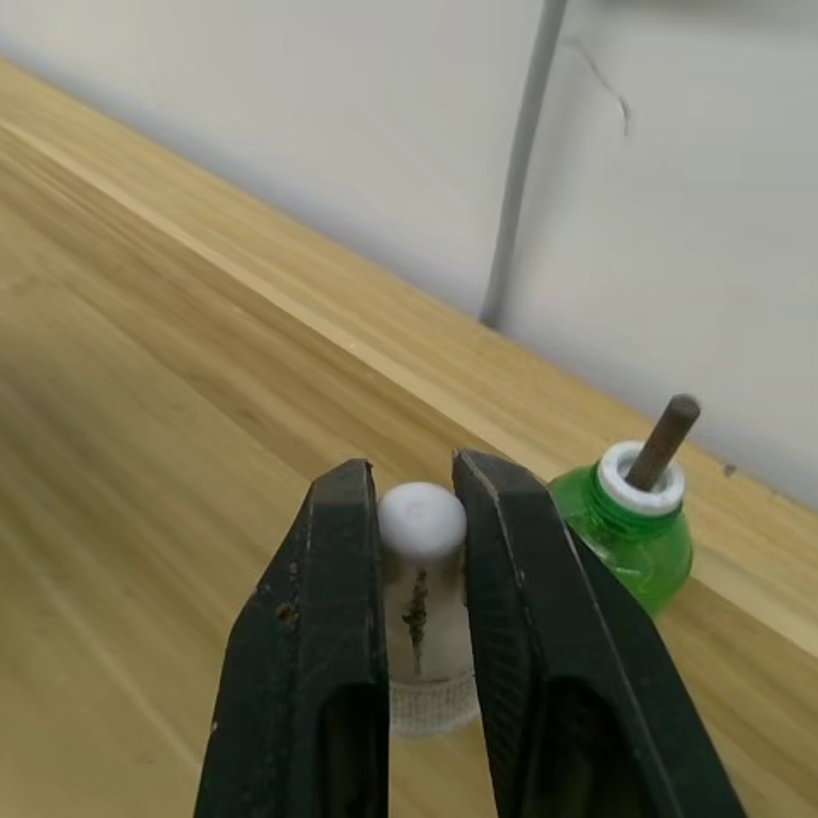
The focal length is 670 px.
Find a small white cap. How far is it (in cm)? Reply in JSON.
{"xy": [421, 529], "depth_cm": 8.7}
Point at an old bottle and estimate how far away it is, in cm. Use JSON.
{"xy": [627, 520], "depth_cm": 16.2}
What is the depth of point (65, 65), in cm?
45.9
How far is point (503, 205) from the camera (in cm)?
26.1
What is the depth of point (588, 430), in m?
0.243
